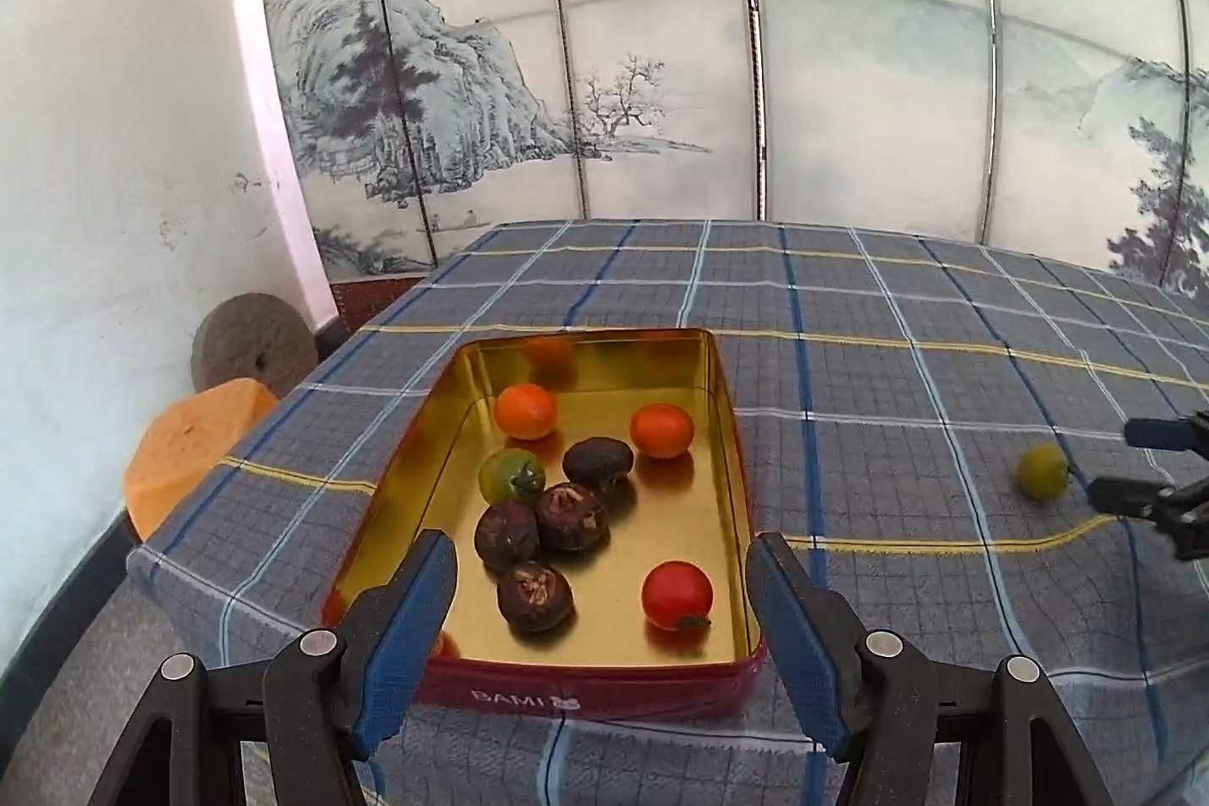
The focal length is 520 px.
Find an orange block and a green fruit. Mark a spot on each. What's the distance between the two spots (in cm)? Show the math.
Orange block: pixel (194, 433), depth ≈ 69.4 cm
Green fruit: pixel (509, 475), depth ≈ 27.1 cm
Difference in the image plane ≈ 64.4 cm
Depth difference = 69.4 - 27.1 = 42.3 cm
Total distance = √(difference in the image plane² + depth difference²) = √(64.4² + 42.3²) = 77.0 cm
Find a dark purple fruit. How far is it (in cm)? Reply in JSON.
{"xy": [504, 536], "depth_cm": 24.3}
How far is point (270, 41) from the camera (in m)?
1.12
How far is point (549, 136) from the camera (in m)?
1.19
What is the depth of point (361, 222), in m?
1.48
